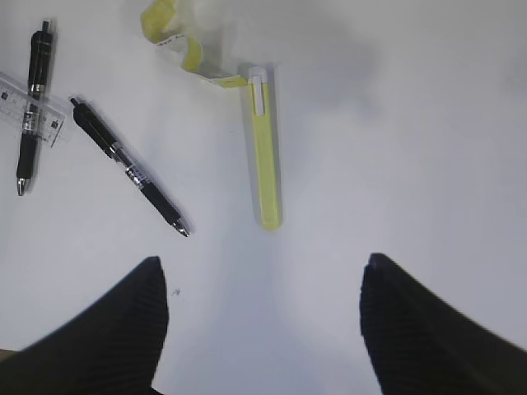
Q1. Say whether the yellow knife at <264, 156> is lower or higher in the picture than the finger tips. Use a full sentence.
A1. The yellow knife at <264, 156> is higher in the picture.

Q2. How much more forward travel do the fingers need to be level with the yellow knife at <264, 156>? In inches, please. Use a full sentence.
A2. The yellow knife at <264, 156> lies ahead of the gripper tips, along the gripper axis, by 7.7 in.

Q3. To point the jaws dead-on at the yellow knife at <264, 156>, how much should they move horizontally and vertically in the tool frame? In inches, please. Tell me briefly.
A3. Move the gripper 0.3 in right and 1.6 in down.

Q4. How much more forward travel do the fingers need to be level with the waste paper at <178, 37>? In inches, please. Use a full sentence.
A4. The waste paper at <178, 37> lies ahead of the gripper tips, along the gripper axis, by 9.1 in.

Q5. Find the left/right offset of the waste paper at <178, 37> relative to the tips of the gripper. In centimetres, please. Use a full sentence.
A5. Measured left/right from the fingertips, the waste paper at <178, 37> sits 5.9 cm left.

